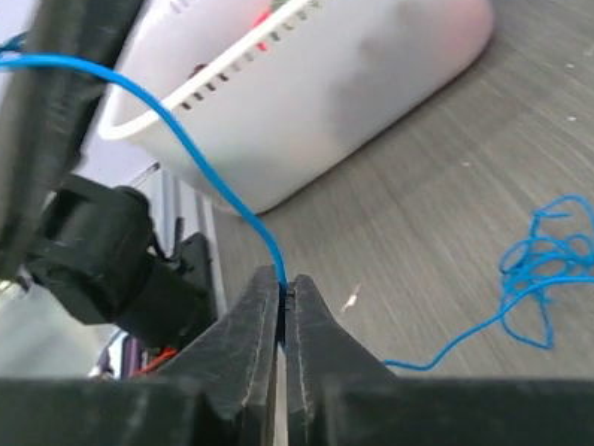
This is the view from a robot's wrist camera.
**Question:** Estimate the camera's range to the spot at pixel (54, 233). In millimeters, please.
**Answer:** 389 mm

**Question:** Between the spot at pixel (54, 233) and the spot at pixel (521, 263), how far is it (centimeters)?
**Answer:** 29.6 cm

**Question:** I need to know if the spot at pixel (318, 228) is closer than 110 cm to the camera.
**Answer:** yes

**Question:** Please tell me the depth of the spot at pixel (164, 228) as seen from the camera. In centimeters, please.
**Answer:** 62.6 cm

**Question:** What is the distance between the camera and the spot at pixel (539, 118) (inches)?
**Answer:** 15.6 in

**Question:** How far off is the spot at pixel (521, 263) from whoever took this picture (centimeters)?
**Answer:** 33.4 cm

